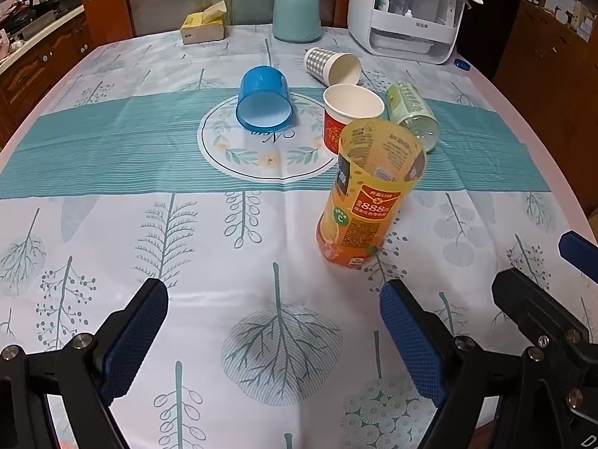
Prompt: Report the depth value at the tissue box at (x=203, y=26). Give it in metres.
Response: around 0.550 metres

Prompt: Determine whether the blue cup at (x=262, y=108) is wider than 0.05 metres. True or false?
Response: true

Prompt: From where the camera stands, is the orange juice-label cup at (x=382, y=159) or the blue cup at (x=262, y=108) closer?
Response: the orange juice-label cup

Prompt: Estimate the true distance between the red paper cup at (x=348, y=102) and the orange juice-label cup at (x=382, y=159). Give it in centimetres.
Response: around 12.1 centimetres

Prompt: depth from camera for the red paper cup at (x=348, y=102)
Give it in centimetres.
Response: around 30.3 centimetres

